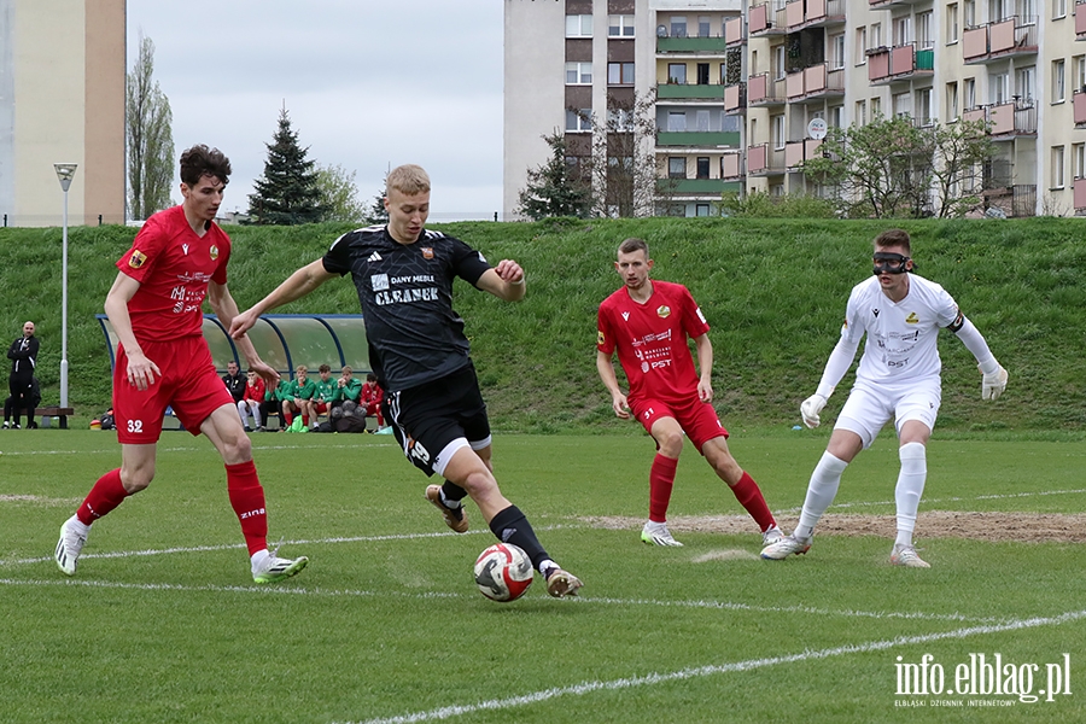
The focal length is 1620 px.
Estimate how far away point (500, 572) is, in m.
7.520
